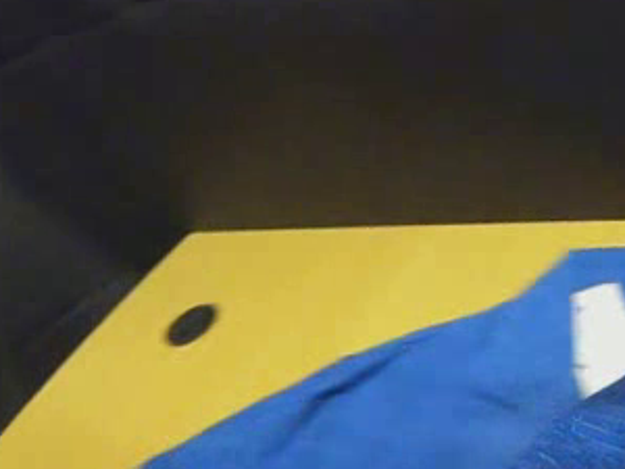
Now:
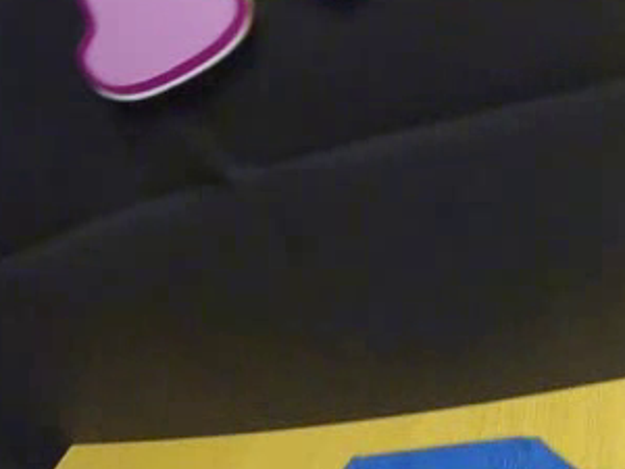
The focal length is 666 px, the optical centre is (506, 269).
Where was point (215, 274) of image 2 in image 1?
[492, 14]
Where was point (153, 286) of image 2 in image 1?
[402, 23]
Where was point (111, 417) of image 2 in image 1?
[251, 200]
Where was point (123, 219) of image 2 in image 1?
out of view
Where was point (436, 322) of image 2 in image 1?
out of view
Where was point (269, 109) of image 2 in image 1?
out of view
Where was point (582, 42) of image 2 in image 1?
out of view
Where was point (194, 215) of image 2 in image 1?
out of view
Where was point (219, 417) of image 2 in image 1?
[402, 208]
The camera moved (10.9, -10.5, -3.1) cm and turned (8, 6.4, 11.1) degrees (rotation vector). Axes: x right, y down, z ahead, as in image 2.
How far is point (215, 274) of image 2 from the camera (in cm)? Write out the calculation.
Same point in image 1: (492, 14)
Lens distortion: too large to triangulate
Depth: about 38.8 cm
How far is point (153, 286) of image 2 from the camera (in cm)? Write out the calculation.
Same point in image 1: (402, 23)
Lens distortion: too large to triangulate
Depth: about 39.9 cm
